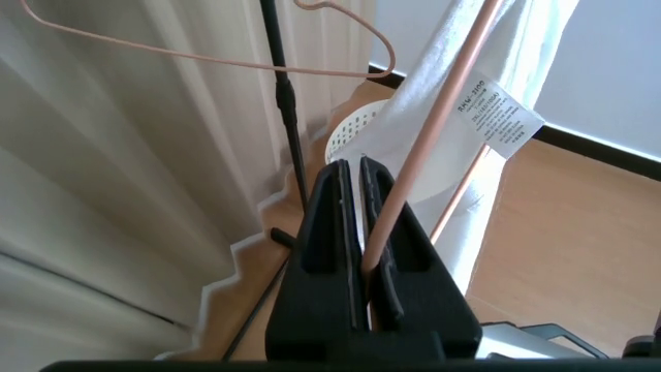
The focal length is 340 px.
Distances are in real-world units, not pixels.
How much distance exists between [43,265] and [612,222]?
5.723ft

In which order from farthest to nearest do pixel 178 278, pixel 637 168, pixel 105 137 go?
pixel 637 168
pixel 178 278
pixel 105 137

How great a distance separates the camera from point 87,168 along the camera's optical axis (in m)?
0.614

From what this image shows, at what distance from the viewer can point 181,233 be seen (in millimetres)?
918

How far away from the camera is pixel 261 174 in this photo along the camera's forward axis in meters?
1.247

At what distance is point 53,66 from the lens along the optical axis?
511mm

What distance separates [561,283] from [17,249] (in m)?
1.489

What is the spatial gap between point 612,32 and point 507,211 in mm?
693

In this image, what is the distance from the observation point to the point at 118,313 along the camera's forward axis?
2.510 feet

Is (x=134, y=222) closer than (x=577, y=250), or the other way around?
(x=134, y=222)

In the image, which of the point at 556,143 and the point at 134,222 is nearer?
the point at 134,222

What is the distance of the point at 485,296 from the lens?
1.172 m

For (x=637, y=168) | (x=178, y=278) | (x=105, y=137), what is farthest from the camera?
(x=637, y=168)

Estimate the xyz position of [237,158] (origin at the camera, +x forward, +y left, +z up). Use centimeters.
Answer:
(104.9, 28.6, 8.4)

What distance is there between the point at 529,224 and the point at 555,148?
1.443 feet

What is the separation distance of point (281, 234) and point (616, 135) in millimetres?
1408

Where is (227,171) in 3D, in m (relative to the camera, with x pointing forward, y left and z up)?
(0.997, 0.300, 0.043)

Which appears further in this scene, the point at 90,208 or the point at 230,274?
the point at 230,274

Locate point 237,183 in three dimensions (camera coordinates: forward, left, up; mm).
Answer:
(1063, 290, 6)

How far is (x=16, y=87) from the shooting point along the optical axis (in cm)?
47.5

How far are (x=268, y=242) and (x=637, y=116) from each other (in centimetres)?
148.8

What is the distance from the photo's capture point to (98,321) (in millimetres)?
736

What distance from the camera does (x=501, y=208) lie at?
1.345 metres
